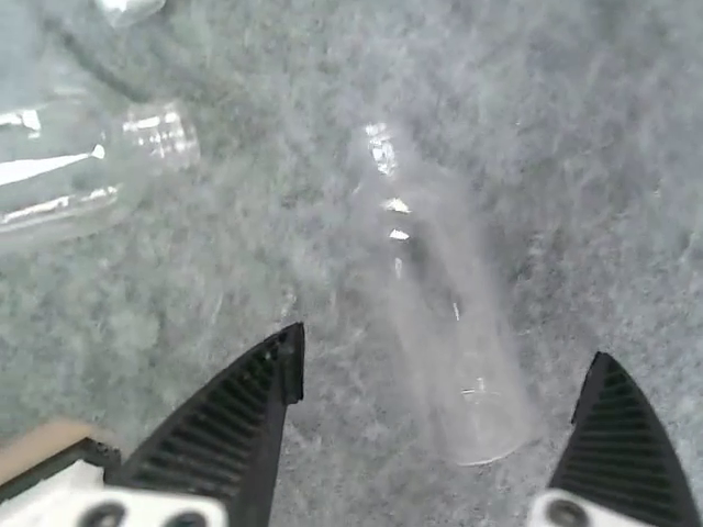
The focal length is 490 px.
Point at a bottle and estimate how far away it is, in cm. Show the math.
Position in the image: (79, 161)
Edge pixels: (74, 96), (106, 226)
Apparent size = √((106 - 74)² + (226 - 96)²) = 134 px
Physical size ≈ 4.2 cm
Depth = focal length · physical size / apparent size = 490 · 4.2 / 134 = 15.4 cm
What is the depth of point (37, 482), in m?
0.18
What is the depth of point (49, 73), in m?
0.15
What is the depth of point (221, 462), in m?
0.09
